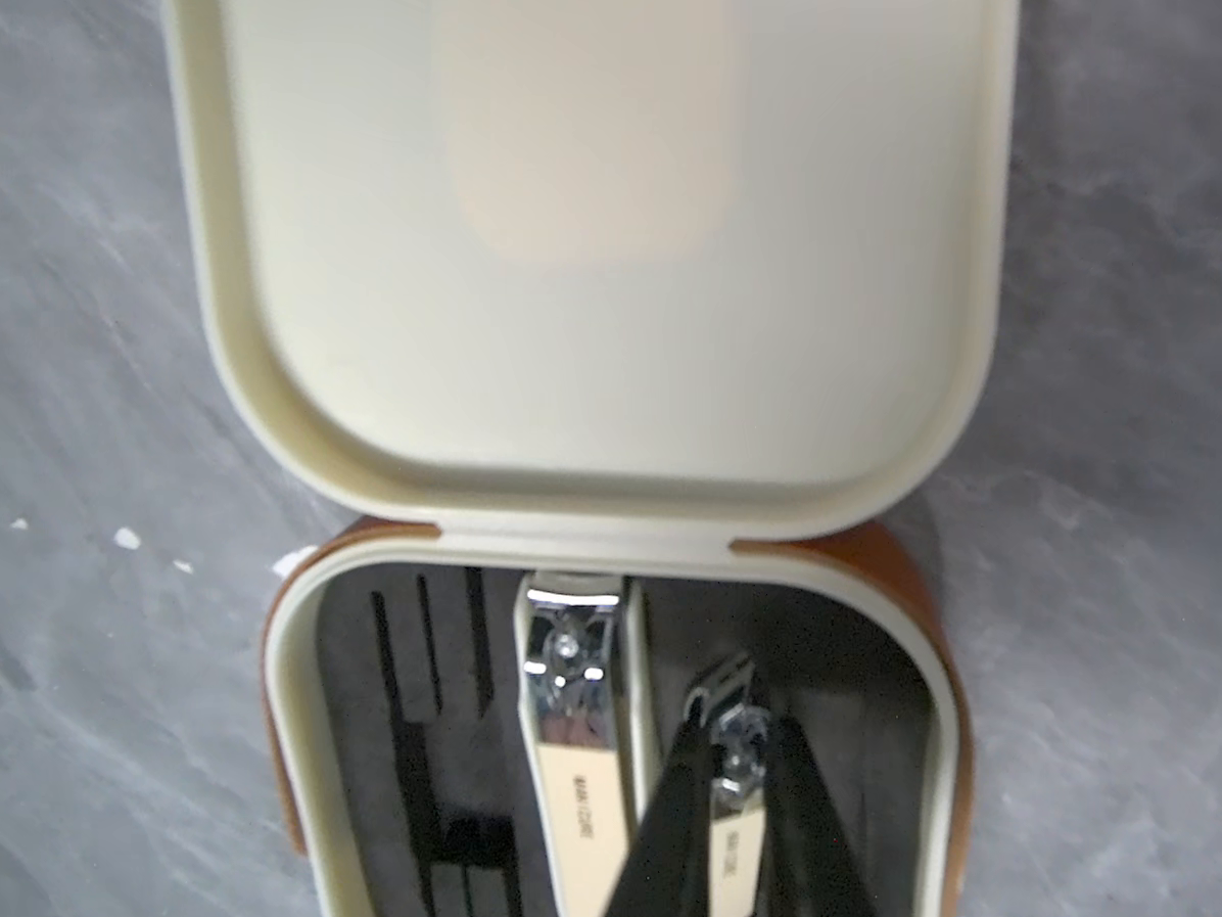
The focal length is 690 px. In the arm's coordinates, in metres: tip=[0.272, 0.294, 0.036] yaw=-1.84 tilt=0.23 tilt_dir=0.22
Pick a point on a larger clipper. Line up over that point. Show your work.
Larger clipper: pixel (571, 728)
Going straight down, the gripper lands at: (710, 739)
Error right in the picture ~ -0.022 m
Error up in the picture ~ -0.001 m
Picture right, in the arm's axes = (cos(yaw), sin(yaw)) = (cos(-1.84), sin(-1.84)) = (-0.266, -0.964)
Picture up, in the arm's axes = (-sin(yaw), cos(yaw)) = (0.964, -0.266)
Move = error right * picture right + error up * picture up = -0.022 * (-0.266, -0.964) + (-0.001) * (0.964, -0.266) = (0.005, 0.021) m
New position = tip + move = (0.272, 0.294) + (0.005, 0.021) = (0.277, 0.315) m
Length of the move = sqrt(0.005**2 + 0.021**2) = 0.022 m
Lined up before the move (within 0.02 m)? 0.022 >= 0.02, so no
